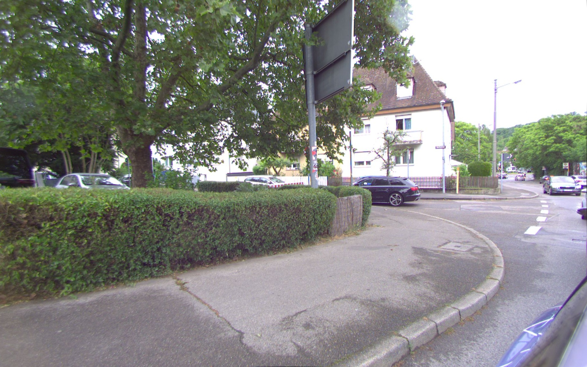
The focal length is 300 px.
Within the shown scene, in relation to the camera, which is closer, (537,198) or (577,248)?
(577,248)

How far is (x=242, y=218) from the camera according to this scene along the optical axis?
4.60 metres

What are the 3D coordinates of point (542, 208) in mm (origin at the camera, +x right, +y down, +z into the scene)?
(11500, 1225, 13794)

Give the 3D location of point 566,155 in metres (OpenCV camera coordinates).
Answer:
(52.32, -4.39, 57.26)

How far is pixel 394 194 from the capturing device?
15.4m

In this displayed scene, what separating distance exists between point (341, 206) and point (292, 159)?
4.78m

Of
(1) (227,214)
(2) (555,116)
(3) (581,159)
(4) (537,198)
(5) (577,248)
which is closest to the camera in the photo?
(1) (227,214)

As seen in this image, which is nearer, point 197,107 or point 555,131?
point 197,107

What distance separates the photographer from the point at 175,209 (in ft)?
12.6

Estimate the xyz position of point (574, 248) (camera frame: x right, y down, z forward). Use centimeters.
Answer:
(606, 140, 646)

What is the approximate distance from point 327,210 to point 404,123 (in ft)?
74.3

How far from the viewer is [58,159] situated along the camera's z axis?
19.6 m

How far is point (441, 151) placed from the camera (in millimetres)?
24702

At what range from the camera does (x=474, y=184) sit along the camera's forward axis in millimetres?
20526

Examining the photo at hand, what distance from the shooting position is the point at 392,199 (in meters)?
15.3

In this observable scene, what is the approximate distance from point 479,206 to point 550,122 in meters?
57.1

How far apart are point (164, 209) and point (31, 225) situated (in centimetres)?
130

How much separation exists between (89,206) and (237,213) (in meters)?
1.88

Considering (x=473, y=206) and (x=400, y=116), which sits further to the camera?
(x=400, y=116)

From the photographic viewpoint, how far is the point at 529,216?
11.1 metres

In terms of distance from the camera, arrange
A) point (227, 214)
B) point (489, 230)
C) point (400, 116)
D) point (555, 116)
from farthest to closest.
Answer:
point (555, 116), point (400, 116), point (489, 230), point (227, 214)

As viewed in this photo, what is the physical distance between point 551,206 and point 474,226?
8.34m

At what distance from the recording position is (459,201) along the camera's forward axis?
16.6 metres
